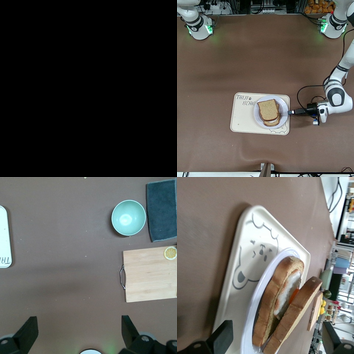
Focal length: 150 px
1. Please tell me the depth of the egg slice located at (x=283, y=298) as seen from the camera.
22.9 cm.
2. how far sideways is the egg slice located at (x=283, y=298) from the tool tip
Right: 0.3 cm.
